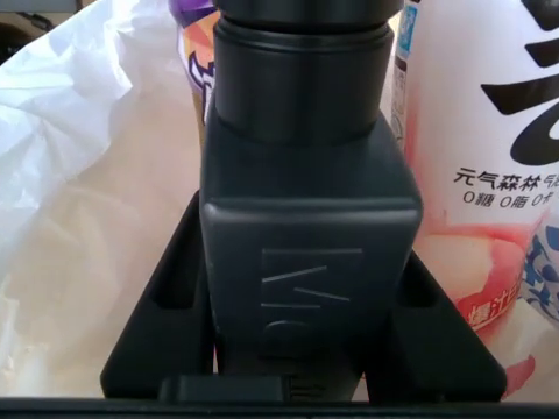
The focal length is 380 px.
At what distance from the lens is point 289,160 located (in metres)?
0.06

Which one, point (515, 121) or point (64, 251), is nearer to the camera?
point (515, 121)

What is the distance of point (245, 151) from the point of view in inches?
2.49

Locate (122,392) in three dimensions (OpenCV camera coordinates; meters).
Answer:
(-0.026, 0.031, 0.061)

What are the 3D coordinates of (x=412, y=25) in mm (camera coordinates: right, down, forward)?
(34, -47, 98)

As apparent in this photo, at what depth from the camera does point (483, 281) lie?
0.414 feet

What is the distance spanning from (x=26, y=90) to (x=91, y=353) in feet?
0.34

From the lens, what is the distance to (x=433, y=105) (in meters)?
0.10

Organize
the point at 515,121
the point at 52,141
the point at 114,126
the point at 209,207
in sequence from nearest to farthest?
the point at 209,207 → the point at 515,121 → the point at 52,141 → the point at 114,126

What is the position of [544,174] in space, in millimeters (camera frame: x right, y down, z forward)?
(68, -9, 102)

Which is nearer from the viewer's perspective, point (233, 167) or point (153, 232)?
point (233, 167)

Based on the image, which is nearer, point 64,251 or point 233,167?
point 233,167

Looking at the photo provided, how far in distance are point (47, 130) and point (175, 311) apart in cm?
8.8

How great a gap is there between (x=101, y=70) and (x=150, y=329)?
114 mm

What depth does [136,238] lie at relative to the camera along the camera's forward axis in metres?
0.17

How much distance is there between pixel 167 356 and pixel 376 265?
0.04m

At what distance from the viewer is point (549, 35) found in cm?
8.1

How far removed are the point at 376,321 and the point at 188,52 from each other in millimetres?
97

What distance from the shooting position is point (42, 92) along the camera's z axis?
126mm

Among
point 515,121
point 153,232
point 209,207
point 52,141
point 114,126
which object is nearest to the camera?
point 209,207

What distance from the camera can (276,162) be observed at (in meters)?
0.06

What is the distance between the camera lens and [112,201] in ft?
0.49

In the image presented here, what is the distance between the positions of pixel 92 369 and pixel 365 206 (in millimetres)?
142
